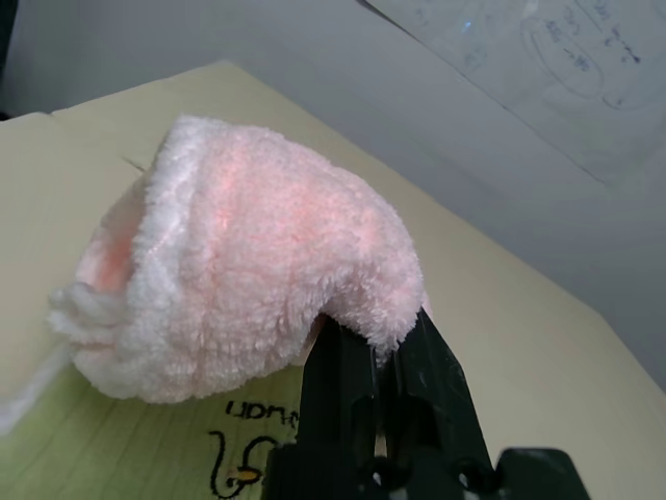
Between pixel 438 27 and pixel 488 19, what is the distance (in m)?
0.13

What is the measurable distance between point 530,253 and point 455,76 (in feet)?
2.02

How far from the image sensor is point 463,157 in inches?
47.60

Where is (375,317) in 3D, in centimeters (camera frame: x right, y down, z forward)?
(0.9, 1.3, 8.6)

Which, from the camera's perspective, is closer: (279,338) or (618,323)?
(279,338)

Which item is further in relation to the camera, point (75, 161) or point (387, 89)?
point (387, 89)

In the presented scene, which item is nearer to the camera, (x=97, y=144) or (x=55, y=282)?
(x=55, y=282)

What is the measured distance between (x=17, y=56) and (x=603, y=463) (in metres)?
1.67

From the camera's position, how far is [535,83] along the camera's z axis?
1104 millimetres

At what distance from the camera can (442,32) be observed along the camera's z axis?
106.6 cm

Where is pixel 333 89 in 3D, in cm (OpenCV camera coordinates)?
(0.1, -46.0, 114.7)

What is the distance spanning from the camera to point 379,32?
107.4cm

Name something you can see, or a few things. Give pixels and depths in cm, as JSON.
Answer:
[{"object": "towel", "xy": [250, 280], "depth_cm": 7.8}]

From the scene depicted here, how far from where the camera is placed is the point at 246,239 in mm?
79

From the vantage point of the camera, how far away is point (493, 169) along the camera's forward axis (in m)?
1.22

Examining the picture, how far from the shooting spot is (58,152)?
34.7 cm

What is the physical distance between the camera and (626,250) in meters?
1.30

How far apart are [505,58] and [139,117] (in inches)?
38.64
